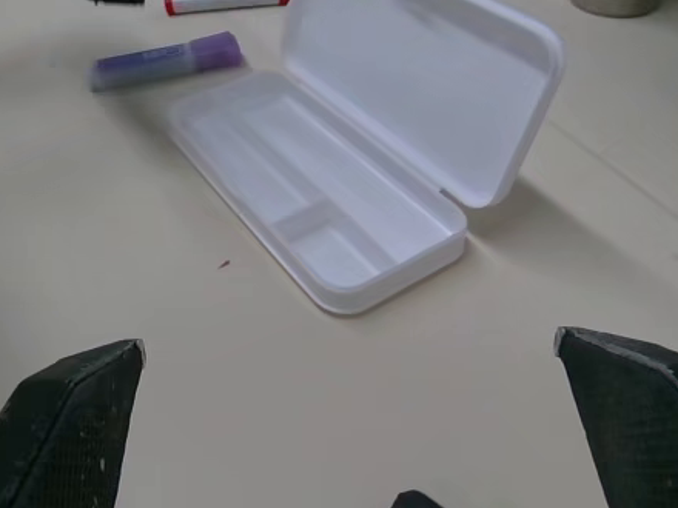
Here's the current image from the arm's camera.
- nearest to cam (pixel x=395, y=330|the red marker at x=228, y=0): pixel x=395, y=330
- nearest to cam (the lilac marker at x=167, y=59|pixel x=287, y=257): pixel x=287, y=257
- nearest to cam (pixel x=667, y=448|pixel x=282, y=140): pixel x=667, y=448
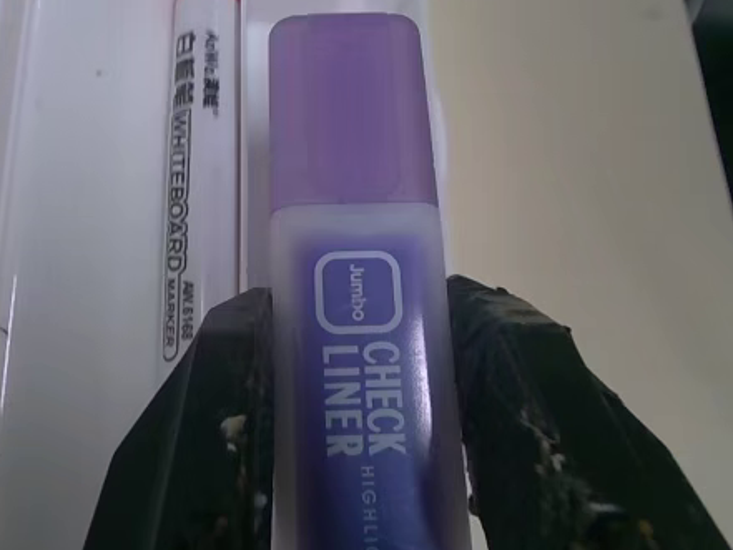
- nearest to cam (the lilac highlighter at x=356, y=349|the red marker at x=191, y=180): lilac highlighter
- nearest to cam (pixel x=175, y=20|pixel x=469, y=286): pixel x=469, y=286
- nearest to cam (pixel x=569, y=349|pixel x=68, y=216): pixel x=569, y=349
